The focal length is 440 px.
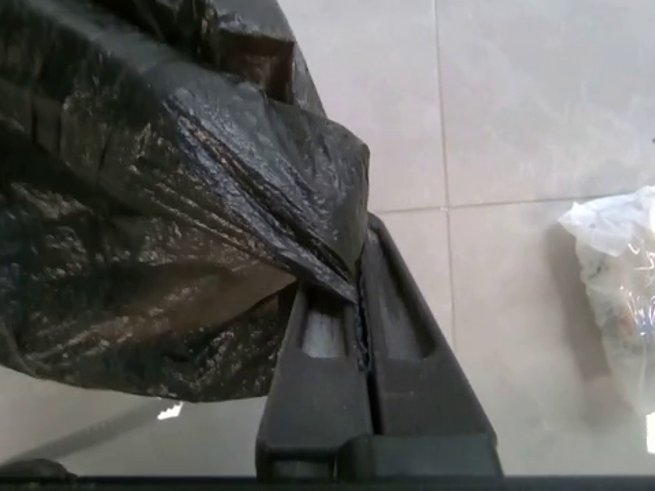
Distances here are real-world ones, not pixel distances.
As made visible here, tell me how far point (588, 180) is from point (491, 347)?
0.568 ft

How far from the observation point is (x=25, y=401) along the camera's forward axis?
0.503 metres

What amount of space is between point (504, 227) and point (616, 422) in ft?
0.658

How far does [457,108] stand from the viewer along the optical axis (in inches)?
16.30

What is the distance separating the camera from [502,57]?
40.4cm

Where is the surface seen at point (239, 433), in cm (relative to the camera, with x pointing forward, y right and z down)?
(47.0, -9.4, 20.1)

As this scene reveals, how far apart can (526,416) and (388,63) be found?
1.175 ft

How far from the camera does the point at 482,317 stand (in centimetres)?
41.7

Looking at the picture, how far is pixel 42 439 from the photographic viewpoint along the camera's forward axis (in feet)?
1.659

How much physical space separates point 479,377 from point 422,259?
0.404 ft

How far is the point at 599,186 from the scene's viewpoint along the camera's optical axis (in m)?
0.393

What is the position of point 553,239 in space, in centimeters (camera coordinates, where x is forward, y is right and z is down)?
(40.3, 20.4, -0.6)

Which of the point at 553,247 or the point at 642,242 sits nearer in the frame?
the point at 642,242

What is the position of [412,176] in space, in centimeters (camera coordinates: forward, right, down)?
(42.5, 8.2, -6.6)

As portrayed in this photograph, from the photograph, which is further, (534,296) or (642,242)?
(534,296)

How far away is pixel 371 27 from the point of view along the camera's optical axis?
1.397 ft

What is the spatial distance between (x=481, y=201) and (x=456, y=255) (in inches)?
2.18

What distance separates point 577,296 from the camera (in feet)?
1.313

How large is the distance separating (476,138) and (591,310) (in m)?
0.186

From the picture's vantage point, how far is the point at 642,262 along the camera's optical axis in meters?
0.335

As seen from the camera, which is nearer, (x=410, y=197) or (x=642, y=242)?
(x=642, y=242)
